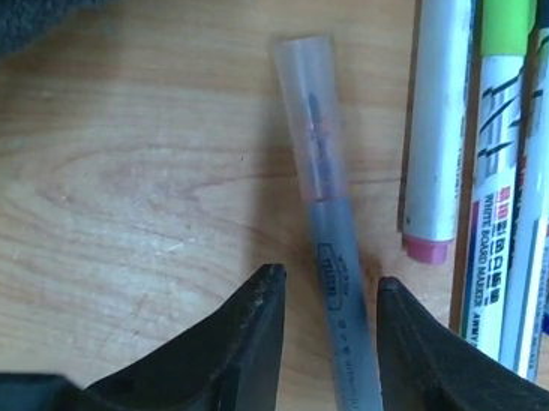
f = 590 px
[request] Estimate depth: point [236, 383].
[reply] about 8.1 centimeters
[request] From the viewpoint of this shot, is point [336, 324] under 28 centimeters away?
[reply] yes
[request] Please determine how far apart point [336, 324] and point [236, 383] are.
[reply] about 7.3 centimeters
